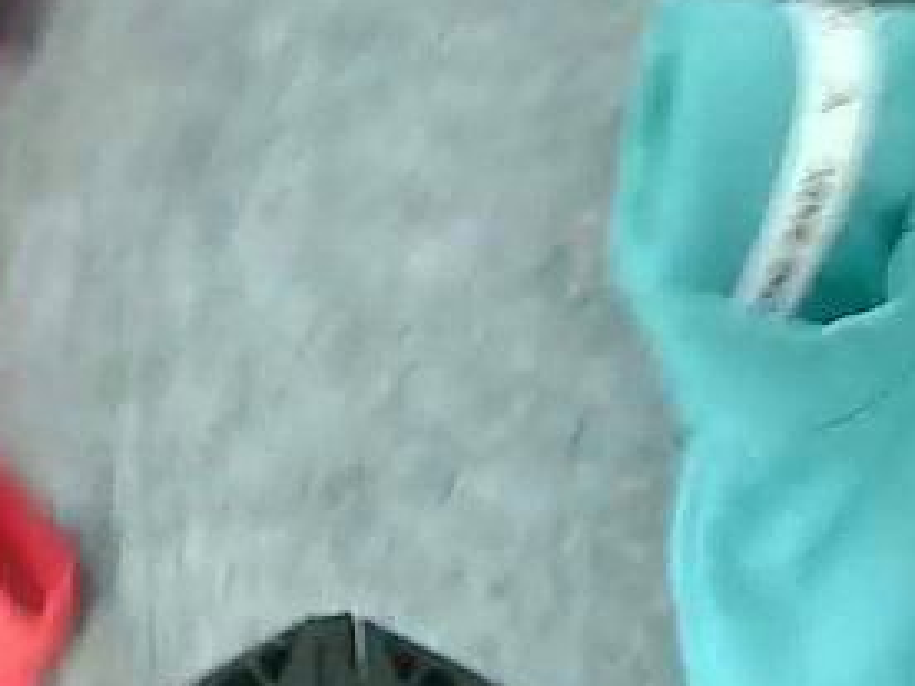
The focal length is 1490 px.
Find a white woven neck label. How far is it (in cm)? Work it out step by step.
Pixel: (830, 31)
Opposite edges: (784, 311), (841, 2)
Size in pixels = √((841 − 784)² + (311 − 2)²) = 314 px
Actual size ≈ 4.7 cm
Distance = focal length × actual size / size in pixels = 1490 × 4.7 / 314 = 22.3 cm
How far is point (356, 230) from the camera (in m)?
0.259
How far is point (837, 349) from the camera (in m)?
0.216
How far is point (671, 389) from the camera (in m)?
0.238
